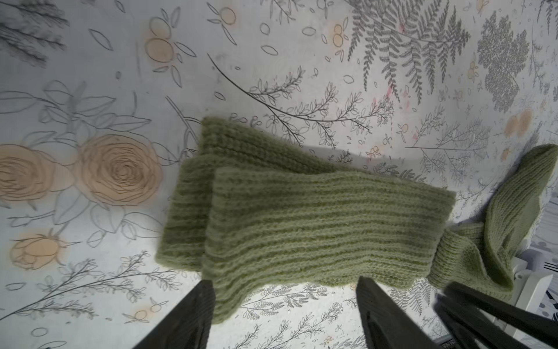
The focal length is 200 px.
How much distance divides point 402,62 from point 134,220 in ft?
0.768

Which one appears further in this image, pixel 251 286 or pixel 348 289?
pixel 348 289

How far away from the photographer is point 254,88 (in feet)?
0.421

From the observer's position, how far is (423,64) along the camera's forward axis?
18.3 cm

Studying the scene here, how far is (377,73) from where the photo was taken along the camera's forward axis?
165 mm

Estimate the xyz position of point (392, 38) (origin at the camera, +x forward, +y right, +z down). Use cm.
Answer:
(16.2, 9.1, -10.6)

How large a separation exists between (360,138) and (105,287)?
0.208 m

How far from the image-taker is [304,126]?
0.490 feet

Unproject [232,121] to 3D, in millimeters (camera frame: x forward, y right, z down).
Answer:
(128, -32, -33)

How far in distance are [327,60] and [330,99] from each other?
0.026 metres

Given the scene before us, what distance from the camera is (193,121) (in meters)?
0.119

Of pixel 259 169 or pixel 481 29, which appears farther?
pixel 481 29

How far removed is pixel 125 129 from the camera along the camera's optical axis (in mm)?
107

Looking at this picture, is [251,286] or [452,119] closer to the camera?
[251,286]

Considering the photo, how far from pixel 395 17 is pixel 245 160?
0.162m

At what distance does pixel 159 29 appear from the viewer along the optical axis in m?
0.103

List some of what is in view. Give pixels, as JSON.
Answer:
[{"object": "scarf", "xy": [316, 223]}]

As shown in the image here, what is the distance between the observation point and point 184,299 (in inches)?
3.10
